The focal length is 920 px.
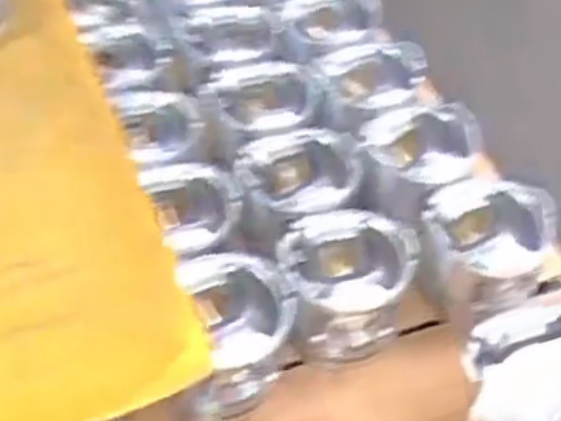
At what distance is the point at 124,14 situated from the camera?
103.9 centimetres

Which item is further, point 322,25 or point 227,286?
point 322,25

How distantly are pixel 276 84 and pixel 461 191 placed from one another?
0.243 metres

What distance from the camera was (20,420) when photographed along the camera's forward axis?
2.054 ft

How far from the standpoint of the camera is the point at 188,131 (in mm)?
896

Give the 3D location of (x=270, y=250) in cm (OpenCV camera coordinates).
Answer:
(-0.8, 3.5, 80.9)

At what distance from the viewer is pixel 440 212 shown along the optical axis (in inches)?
33.38

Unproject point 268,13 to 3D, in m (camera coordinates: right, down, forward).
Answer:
(-0.013, -0.228, 1.064)

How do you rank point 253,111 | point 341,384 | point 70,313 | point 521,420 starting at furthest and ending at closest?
point 253,111 > point 341,384 > point 70,313 > point 521,420

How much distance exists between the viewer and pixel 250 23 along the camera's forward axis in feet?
3.435

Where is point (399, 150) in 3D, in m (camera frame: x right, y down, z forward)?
(0.119, -0.060, 0.908)

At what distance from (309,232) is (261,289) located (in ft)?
0.281

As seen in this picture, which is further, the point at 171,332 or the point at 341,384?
the point at 341,384

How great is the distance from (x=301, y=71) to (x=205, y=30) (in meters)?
0.127

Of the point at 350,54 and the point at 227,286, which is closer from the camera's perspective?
the point at 227,286

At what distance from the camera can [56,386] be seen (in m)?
0.647

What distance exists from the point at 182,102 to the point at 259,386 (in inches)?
12.70

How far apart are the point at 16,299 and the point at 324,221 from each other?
268 mm

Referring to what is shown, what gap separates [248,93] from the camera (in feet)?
3.172

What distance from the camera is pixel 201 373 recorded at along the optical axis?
0.669 meters

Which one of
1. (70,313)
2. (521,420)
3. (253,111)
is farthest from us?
(253,111)

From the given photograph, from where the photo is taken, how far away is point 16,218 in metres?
0.779

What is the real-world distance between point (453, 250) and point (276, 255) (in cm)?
15.8
